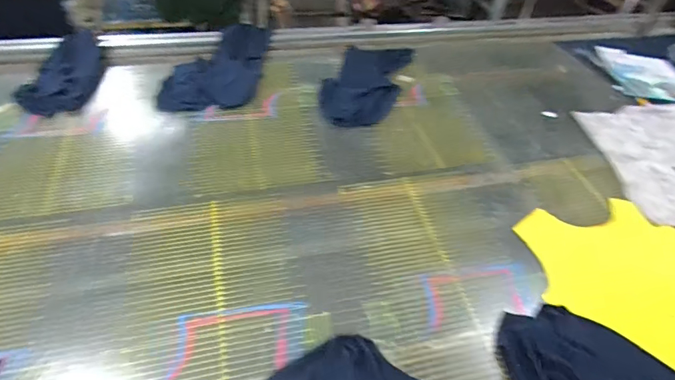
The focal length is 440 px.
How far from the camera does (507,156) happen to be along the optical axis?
1049mm

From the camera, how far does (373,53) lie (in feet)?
4.326

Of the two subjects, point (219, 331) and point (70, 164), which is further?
point (70, 164)

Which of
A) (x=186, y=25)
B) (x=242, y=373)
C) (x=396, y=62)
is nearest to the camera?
(x=242, y=373)

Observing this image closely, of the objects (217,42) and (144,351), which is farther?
(217,42)

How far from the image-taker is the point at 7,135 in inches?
39.36

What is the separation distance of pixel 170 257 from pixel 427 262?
1.486 feet

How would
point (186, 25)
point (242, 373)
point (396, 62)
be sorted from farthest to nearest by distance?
1. point (186, 25)
2. point (396, 62)
3. point (242, 373)

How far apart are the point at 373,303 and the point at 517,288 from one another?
25.0cm

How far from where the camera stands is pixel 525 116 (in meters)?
1.209

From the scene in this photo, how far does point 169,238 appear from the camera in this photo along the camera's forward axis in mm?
794

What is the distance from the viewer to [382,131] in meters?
1.057

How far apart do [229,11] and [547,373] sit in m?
2.202

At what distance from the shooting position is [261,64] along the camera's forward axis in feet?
4.067

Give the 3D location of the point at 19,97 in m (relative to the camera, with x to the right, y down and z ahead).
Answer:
(-0.741, -0.217, 1.021)

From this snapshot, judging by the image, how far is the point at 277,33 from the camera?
1373 millimetres

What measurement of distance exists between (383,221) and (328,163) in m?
0.205

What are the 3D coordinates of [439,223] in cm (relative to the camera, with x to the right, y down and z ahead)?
(19.8, 6.4, 85.3)

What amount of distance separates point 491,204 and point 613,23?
102.6 cm

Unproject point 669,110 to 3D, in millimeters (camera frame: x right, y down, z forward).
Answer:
(943, -226, 1245)

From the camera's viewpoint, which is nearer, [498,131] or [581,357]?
[581,357]

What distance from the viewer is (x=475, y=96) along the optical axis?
4.016 ft

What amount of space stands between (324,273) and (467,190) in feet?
1.264
